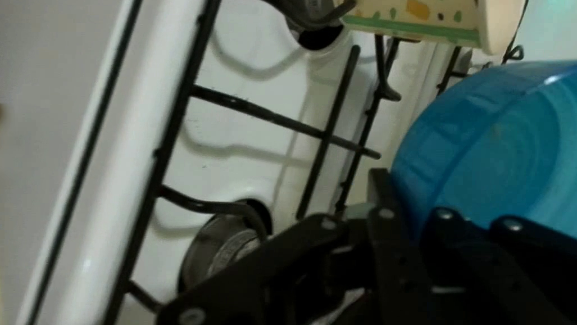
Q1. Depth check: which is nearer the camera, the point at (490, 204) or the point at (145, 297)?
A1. The point at (490, 204).

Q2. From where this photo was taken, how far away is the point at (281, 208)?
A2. 37.2 cm.

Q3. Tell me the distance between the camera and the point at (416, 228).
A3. 12.7 cm.

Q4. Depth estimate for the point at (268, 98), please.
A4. 31.5 cm.

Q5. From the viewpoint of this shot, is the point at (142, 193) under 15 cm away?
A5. No.

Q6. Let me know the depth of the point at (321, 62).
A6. 35.1 cm.

